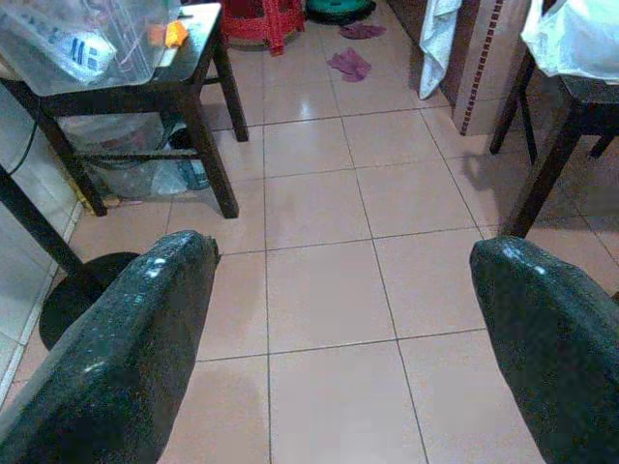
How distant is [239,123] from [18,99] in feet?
1.878

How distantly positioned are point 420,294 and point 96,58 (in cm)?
80.6

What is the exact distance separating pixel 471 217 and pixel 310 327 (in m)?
0.498

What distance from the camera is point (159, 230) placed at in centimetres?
106.3

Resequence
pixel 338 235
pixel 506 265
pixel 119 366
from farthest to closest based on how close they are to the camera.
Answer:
pixel 338 235 > pixel 506 265 > pixel 119 366

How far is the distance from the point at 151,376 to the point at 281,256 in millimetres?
919

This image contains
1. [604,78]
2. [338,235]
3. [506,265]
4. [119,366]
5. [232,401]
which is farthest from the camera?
[338,235]

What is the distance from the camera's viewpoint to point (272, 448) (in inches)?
28.67

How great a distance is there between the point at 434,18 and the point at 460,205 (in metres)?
0.557

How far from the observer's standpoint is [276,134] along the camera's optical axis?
50.81 inches

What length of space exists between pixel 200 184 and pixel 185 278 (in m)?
1.105

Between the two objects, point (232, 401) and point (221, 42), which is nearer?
point (232, 401)

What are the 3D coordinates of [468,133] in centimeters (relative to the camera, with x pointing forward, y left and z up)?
(121.0, -48.9, 28.7)

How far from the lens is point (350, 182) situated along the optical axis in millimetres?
1122

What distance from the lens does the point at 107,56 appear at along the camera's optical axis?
720 millimetres

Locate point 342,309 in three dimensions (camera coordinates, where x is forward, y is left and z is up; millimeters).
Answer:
(880, -73, -186)

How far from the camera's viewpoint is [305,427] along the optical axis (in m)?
0.744

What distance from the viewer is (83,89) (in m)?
0.766

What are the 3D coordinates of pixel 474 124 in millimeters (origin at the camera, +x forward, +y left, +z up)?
(1186, -497, 311)

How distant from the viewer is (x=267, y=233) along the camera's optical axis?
103.1 cm

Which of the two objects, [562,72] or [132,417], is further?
[562,72]

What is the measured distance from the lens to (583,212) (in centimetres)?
98.7

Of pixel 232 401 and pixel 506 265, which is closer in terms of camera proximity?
pixel 506 265
